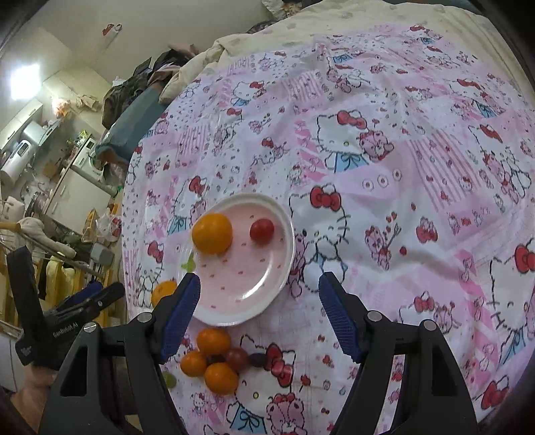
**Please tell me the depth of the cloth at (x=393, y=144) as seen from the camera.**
221 mm

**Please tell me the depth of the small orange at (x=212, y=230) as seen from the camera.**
289 mm

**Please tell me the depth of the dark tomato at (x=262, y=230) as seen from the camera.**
270 mm

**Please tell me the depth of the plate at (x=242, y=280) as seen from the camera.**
278 mm

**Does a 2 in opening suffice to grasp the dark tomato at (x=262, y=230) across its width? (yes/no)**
yes

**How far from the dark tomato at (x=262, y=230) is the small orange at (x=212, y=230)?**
73 mm

